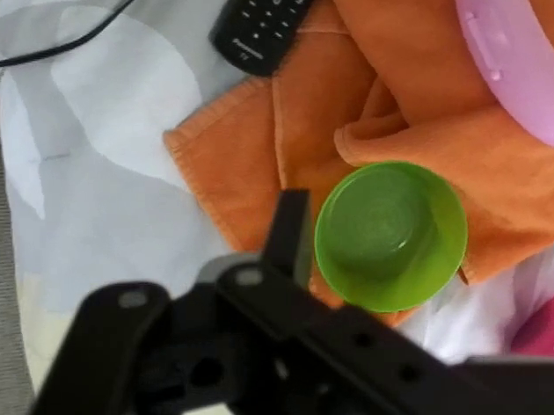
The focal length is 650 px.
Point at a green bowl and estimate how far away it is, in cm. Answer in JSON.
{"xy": [391, 236], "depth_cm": 54.0}
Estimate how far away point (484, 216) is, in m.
0.53
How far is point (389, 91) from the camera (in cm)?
52.2
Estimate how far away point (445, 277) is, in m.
0.51
